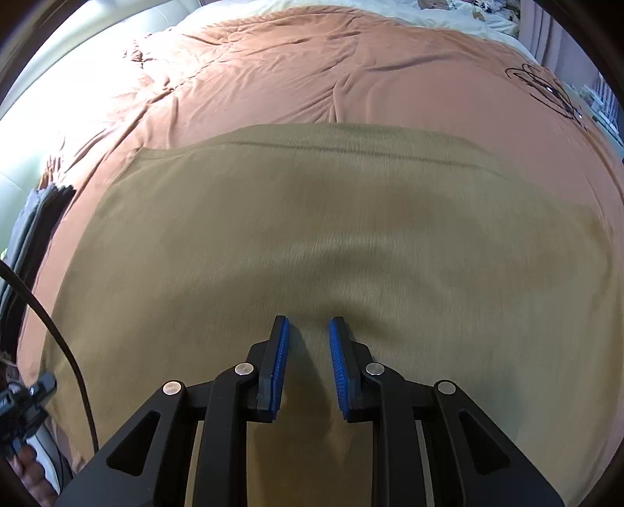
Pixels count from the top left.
How far is the point at (449, 355) from me, looking through this camera? Use centimeters.
Depth: 12.3 centimeters.
camera to the mustard-yellow garment at (332, 233) distance pls
Use centimeters.
Looks like 16.8 centimeters.
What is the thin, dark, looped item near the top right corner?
A black cable or cord
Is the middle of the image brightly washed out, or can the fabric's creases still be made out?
It is not washed out, and the fabric's creases can still be made out.
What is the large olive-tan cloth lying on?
It is lying on a pink sheet or bedspread.
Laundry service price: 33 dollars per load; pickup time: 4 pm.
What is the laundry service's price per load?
33 dollars
